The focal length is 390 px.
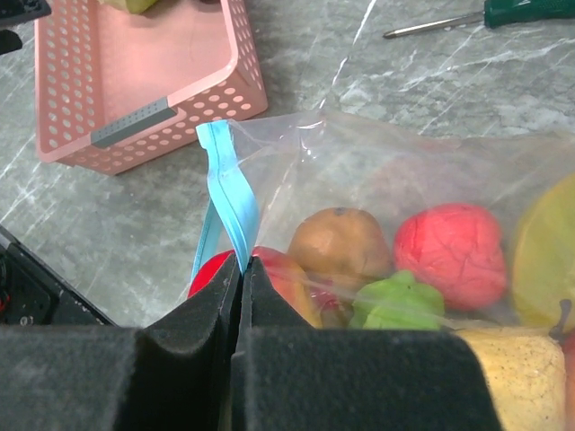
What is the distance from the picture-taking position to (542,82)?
0.285 meters

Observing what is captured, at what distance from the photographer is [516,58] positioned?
11.60 inches

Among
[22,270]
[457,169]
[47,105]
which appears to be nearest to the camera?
[457,169]

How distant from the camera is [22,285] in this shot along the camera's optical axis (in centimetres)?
41.1

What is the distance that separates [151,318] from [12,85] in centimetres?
41.0

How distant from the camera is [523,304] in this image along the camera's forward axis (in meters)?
0.226

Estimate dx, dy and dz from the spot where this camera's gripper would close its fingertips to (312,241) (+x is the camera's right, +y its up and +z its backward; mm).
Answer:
(32, 1, -104)

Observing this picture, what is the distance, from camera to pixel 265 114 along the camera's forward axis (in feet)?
1.173

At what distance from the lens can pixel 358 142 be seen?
0.322 meters

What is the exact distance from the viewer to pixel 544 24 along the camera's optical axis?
0.960 ft

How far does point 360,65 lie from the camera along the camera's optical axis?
33.6cm

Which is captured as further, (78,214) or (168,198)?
(78,214)

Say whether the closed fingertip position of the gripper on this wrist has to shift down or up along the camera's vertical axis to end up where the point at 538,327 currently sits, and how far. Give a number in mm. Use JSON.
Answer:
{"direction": "down", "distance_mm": 44}

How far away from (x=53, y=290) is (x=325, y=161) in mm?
320

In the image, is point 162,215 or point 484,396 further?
point 162,215

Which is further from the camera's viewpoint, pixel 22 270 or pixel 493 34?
pixel 22 270

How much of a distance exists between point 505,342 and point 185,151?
30.5 centimetres

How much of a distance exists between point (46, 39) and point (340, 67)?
30.0cm

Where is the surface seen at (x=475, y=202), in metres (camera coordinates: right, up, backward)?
(0.129, 0.009, -0.278)

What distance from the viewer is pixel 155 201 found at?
0.383 m

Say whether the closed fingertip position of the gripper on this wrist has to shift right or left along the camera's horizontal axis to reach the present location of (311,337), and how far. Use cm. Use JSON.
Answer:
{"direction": "right", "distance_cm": 1.9}

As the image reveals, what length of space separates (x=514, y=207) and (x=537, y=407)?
0.120m

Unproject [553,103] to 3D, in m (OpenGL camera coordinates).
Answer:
(0.183, 0.077, -0.280)

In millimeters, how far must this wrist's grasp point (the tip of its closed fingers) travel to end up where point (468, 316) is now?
153

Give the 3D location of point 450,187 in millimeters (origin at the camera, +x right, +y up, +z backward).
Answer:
(117, 20, -289)

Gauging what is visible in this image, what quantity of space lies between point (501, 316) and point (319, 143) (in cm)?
18.3

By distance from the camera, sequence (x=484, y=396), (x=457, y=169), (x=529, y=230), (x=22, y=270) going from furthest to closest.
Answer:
(x=22, y=270), (x=457, y=169), (x=529, y=230), (x=484, y=396)
